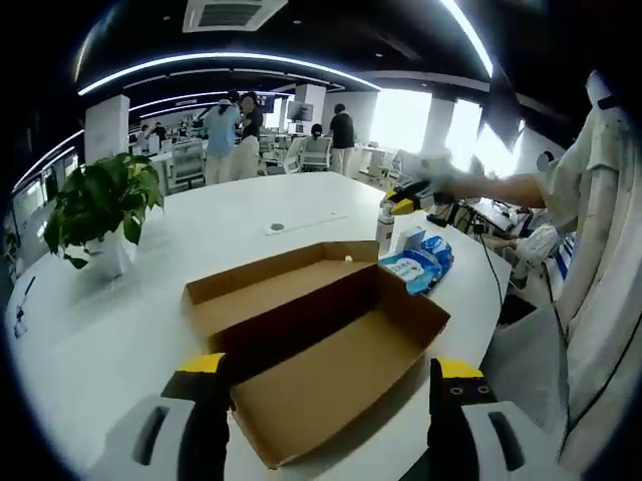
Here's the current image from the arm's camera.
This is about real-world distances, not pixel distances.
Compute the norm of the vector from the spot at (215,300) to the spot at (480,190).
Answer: About 22.8 inches.
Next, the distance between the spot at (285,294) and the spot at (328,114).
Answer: About 250.1 inches.
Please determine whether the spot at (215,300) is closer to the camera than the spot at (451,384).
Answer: No.
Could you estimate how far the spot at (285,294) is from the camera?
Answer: About 11.2 inches.
